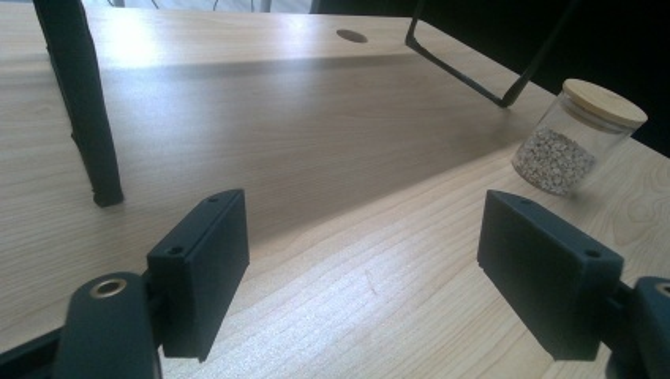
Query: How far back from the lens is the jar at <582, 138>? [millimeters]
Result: Seen from the camera, the jar at <582, 138> lies at a depth of 283 mm.
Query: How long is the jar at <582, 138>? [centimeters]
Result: Judging from the image, the jar at <582, 138> is about 9.9 cm long.
